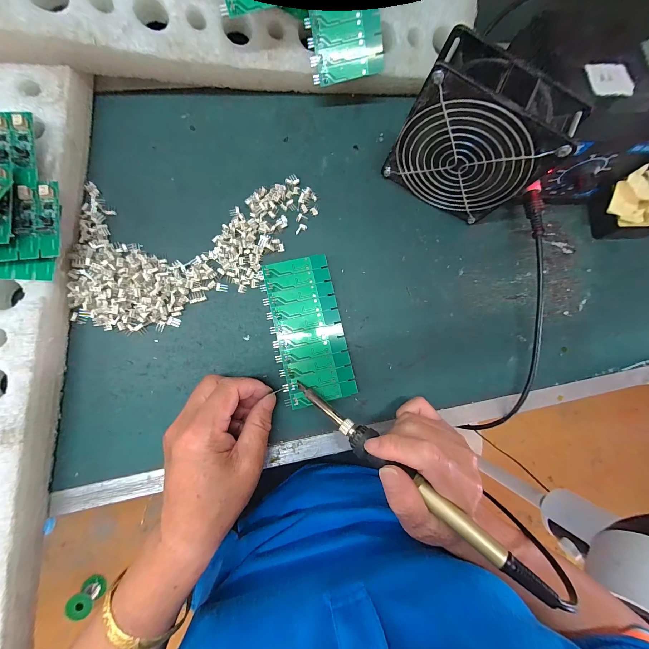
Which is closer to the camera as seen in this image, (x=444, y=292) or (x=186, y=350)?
(x=186, y=350)

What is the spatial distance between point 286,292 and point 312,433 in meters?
0.138

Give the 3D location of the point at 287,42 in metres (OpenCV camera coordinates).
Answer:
(-0.035, -0.267, 0.267)

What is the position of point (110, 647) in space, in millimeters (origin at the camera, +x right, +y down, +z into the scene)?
(-136, 205, 179)

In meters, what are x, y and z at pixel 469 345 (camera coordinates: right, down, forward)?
(0.156, 0.022, 0.303)

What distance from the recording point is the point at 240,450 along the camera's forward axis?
0.212 meters

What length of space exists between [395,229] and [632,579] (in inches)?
22.88

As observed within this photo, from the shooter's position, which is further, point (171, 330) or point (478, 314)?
point (478, 314)

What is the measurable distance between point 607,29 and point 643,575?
0.646 m

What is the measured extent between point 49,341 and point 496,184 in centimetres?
39.9

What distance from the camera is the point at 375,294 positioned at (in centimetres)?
29.5

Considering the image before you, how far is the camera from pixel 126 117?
0.914 ft

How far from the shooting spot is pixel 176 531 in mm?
190

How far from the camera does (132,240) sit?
10.54 inches

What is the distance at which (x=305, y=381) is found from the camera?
26.7cm

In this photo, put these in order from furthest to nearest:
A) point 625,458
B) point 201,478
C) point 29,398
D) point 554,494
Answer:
point 625,458 > point 554,494 > point 29,398 > point 201,478

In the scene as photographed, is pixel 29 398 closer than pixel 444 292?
Yes

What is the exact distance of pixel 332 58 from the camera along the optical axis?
10.66 inches

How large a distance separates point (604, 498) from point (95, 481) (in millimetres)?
1772

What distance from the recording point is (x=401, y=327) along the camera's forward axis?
291 millimetres

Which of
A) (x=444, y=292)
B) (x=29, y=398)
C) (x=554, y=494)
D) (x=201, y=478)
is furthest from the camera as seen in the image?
(x=554, y=494)

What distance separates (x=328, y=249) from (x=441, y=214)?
134mm

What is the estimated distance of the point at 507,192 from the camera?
0.254 m
